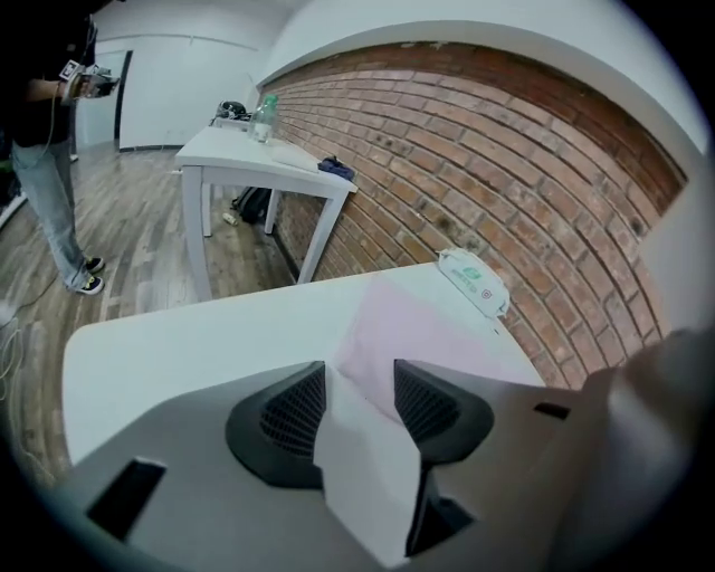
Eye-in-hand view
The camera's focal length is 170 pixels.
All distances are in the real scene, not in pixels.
range the spot at pixel (475, 191) to the spot at pixel (285, 226): 118 centimeters
sensor-to-brick wall at (480, 158) distance: 32 centimeters
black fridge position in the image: no black fridge in this image
the spot at pixel (339, 124) → the spot at pixel (303, 426) length: 103 centimeters
shirt in frame: YES
